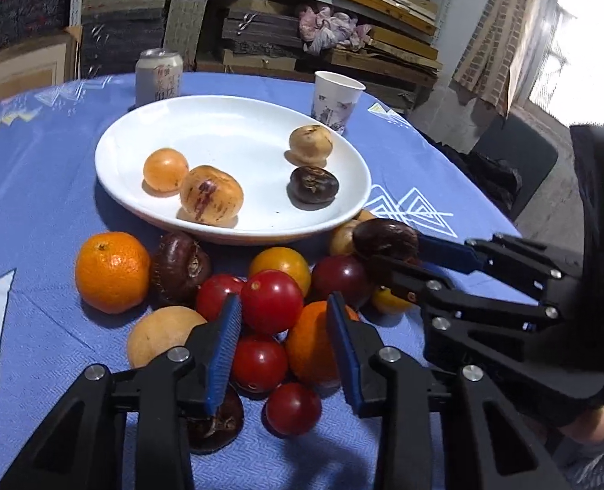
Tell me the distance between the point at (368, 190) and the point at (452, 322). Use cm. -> About 15.6 cm
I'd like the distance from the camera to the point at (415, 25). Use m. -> About 1.110 m
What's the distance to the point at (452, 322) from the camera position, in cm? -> About 10.0 cm
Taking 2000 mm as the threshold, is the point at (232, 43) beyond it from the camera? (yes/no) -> No
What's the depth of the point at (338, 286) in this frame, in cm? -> About 16.3 cm
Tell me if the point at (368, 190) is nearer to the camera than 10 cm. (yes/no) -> No
